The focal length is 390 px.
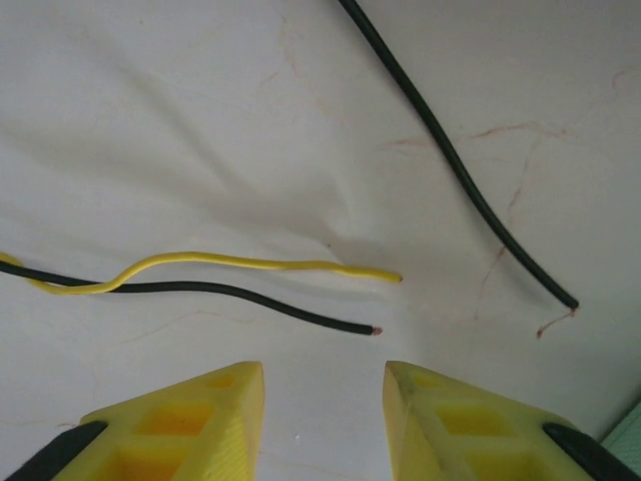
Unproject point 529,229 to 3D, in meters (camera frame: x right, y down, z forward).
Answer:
(0.060, -0.003, 0.112)

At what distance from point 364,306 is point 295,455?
0.074m

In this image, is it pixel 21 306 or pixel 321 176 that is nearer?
pixel 321 176

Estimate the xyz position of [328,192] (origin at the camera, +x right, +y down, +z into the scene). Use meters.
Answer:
(0.003, -0.014, 0.119)

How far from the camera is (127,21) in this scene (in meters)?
0.113

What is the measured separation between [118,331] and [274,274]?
0.071m

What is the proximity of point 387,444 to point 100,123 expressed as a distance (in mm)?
150

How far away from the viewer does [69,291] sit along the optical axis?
0.488ft

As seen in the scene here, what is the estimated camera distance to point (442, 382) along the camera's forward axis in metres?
0.079

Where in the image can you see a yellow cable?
(250, 263)

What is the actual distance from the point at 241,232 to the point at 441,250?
0.206ft

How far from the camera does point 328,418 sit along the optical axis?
147 millimetres

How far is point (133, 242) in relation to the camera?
0.450 ft

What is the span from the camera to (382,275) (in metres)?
0.124

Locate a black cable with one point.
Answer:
(220, 291)

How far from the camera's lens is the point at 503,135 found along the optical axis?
10.5cm

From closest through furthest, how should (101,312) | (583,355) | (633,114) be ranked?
1. (633,114)
2. (583,355)
3. (101,312)

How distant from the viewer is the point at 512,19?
0.096m

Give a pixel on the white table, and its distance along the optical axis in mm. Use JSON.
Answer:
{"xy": [150, 120], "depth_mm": 122}
